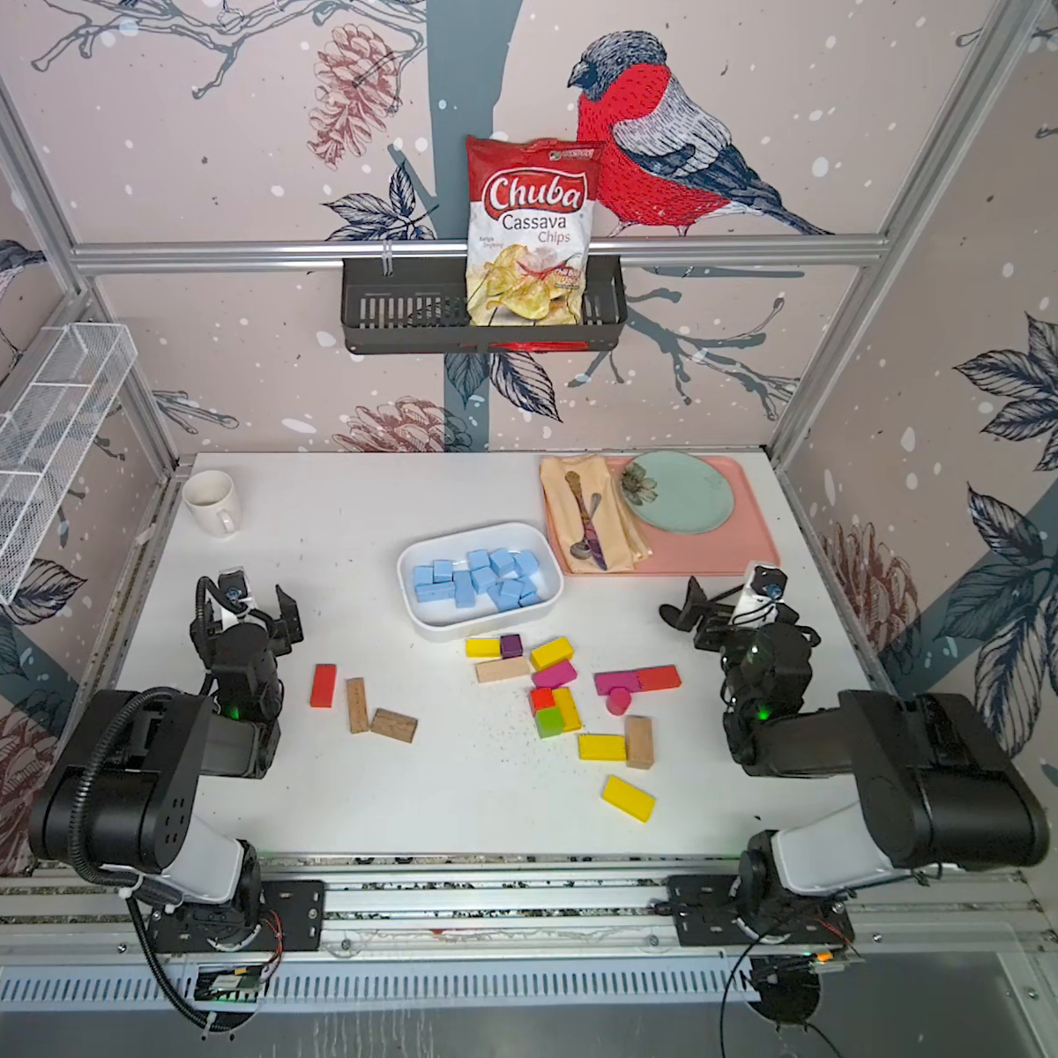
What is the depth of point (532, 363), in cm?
113.0
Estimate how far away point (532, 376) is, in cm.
115.4
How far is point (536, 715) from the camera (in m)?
0.89
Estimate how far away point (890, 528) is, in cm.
97.4
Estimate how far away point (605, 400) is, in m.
1.19
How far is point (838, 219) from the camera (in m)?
0.92
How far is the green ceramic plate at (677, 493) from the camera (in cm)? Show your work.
Real size ≈ 20.2 cm
Endpoints: (621, 493), (733, 493)
Apparent size = 733 − 621 = 112 px
Focal length ≈ 640 px
Depth = focal length × real size / apparent size = 640 × 20.2 / 112 = 115.4 cm
